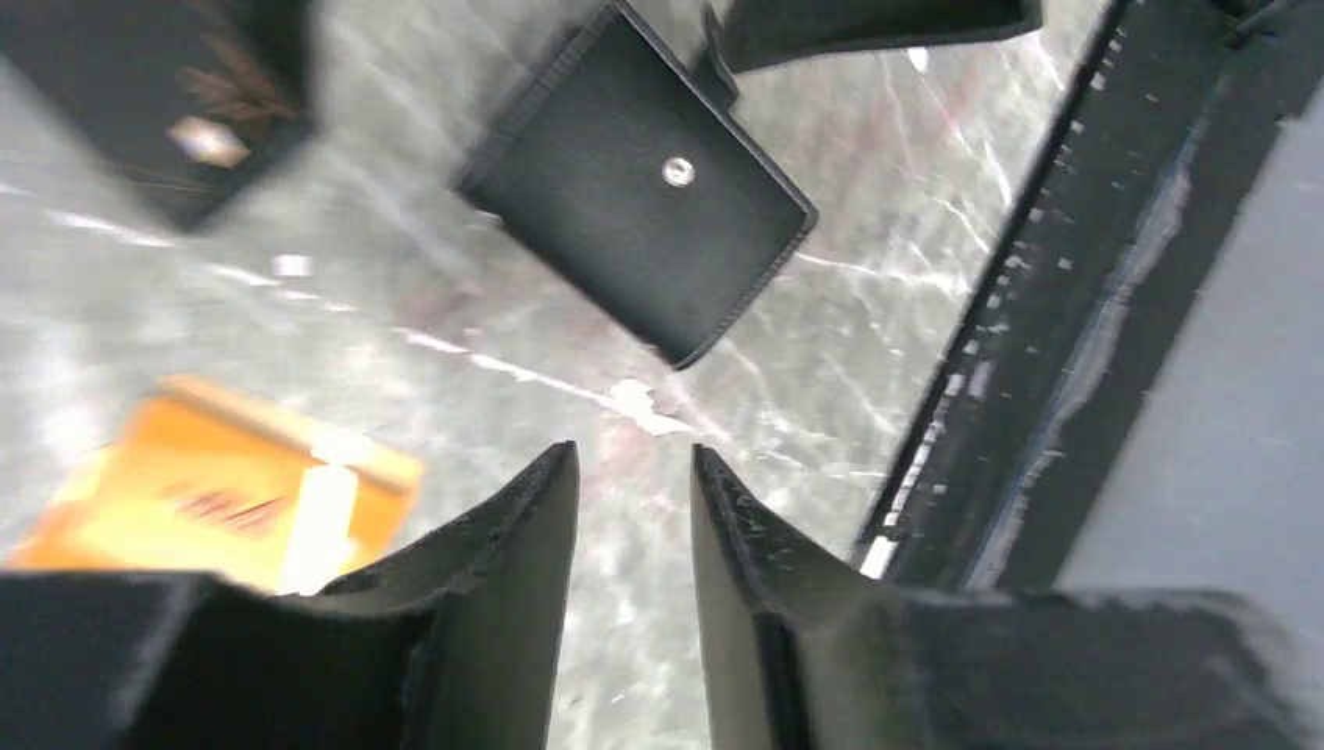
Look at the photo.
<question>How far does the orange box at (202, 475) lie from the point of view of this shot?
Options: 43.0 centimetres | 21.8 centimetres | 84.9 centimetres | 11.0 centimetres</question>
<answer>21.8 centimetres</answer>
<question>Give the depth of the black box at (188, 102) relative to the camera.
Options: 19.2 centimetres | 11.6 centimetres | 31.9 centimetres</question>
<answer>19.2 centimetres</answer>
